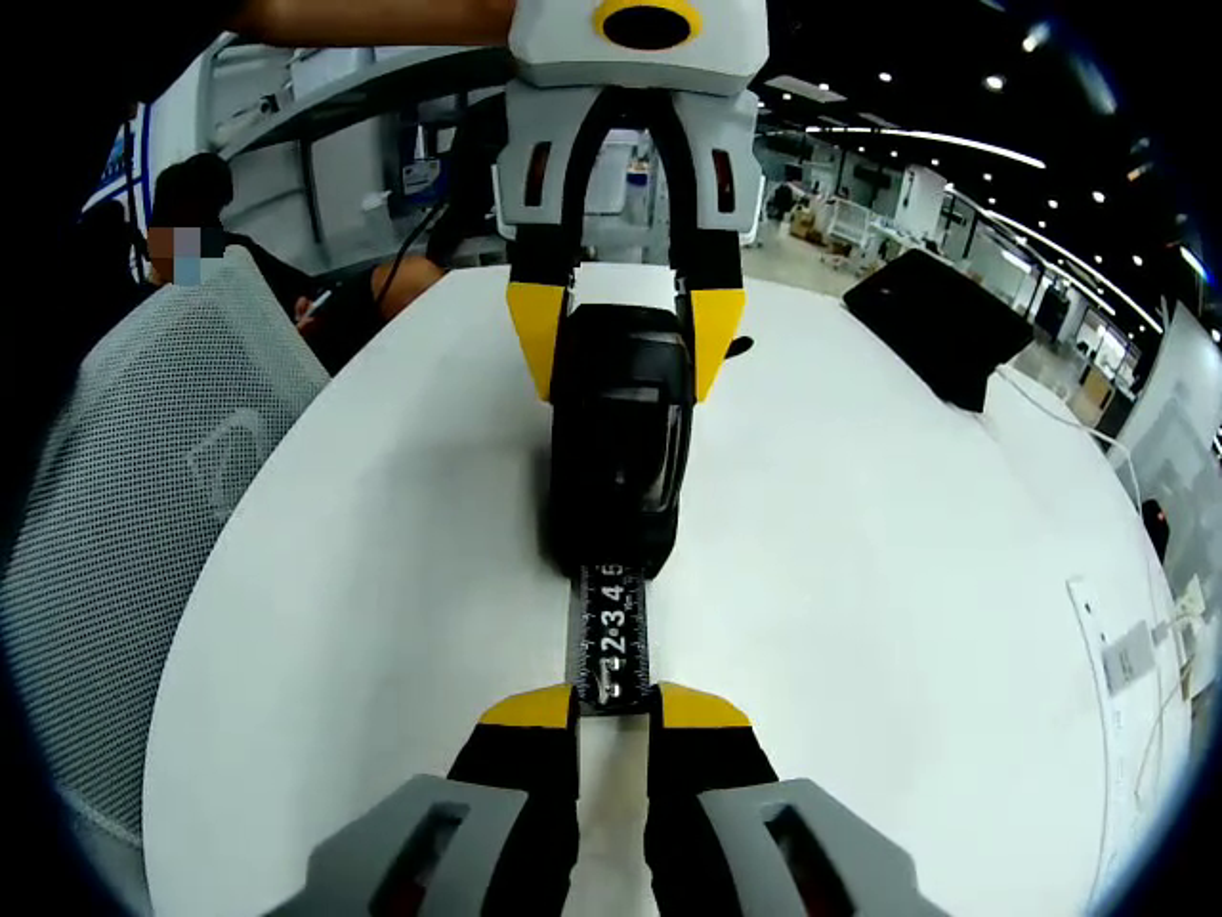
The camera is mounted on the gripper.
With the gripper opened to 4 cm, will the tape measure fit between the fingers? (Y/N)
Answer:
Y
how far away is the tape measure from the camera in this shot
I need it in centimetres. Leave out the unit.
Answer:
12.8
